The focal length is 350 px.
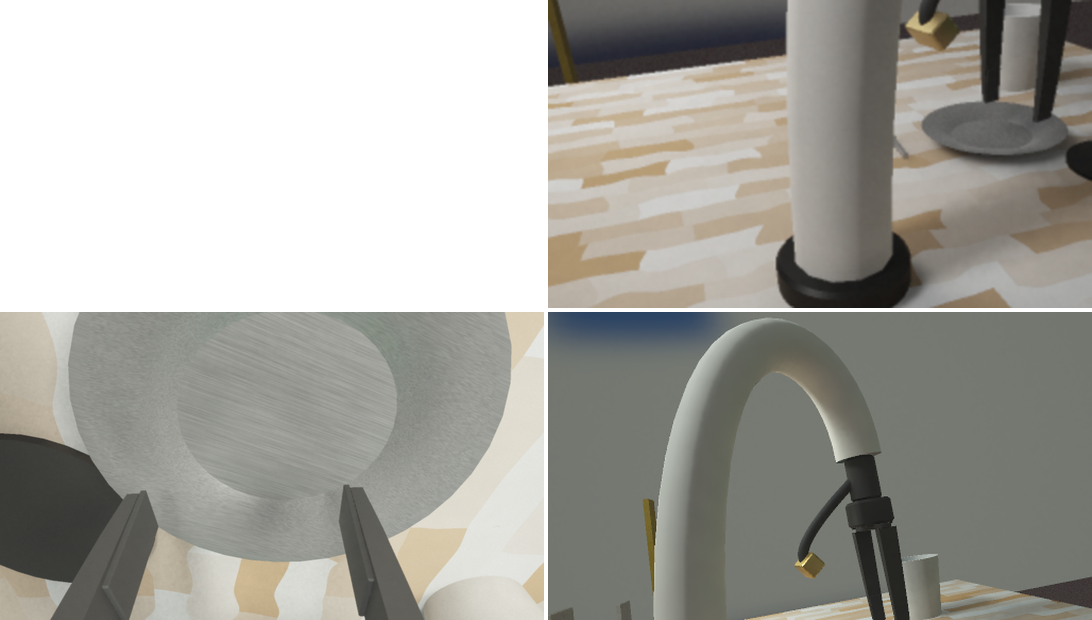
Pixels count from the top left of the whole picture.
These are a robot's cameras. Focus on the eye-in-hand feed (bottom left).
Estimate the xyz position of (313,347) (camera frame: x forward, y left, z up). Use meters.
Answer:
(0.110, -0.013, 0.037)

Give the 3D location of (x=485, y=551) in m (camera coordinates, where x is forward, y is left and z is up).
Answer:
(0.183, -0.112, -0.044)

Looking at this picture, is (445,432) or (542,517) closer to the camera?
(445,432)

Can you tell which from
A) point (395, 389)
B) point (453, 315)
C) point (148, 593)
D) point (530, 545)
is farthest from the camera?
point (148, 593)

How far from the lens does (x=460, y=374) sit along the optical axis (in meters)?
0.108

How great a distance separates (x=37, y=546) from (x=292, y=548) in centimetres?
12.6

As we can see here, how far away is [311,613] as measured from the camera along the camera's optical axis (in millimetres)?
224

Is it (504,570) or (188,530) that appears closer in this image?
(188,530)

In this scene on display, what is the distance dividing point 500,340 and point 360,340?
0.038 m

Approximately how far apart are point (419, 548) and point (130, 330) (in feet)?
0.539

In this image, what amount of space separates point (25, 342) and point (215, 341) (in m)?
0.062

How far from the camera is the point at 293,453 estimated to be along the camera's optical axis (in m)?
0.137

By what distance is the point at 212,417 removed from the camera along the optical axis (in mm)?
127

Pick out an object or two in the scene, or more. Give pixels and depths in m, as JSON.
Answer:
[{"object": "plate", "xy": [287, 418], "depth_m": 0.127}, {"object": "coaster", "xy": [50, 507], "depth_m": 0.156}]

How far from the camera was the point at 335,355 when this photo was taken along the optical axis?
11.2 cm

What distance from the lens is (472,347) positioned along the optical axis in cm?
10.2

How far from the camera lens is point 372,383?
0.388ft

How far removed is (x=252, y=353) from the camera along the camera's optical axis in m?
0.112
